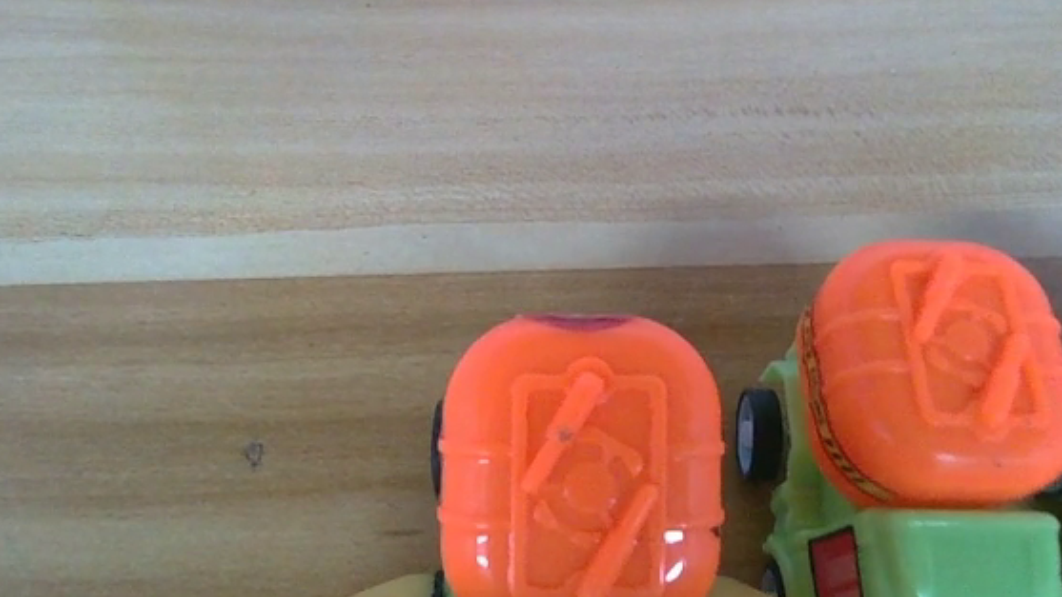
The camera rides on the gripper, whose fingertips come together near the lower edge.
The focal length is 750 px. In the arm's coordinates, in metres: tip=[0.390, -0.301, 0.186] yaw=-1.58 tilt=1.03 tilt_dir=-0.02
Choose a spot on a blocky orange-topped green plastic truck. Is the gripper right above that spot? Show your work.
Blocky orange-topped green plastic truck: pixel (582, 485)
Going straight down, the gripper lands at: (561, 575)
Offset right in the image ~ 0.001 m
Offset up in the image ~ 0.000 m
Image right, in the arm's axes = (cos(yaw), sin(yaw)) = (cos(-1.58), sin(-1.58)) = (-0.009, -1.000)
Image up, in the arm's axes = (-sin(yaw), cos(yaw)) = (1.000, -0.009)
Move = offset right * image right + offset up * image up = 0.001 * (-0.009, -1.000) + 0.000 * (1.000, -0.009) = (0.000, -0.001) m
Target = tip + move = (0.390, -0.301) + (0.000, -0.001) = (0.390, -0.302) m
Length of the move = sqrt(0.000**2 + (-0.001)**2) = 0.001 m
Lined up (within 0.02 m)? 0.001 < 0.02, so yes
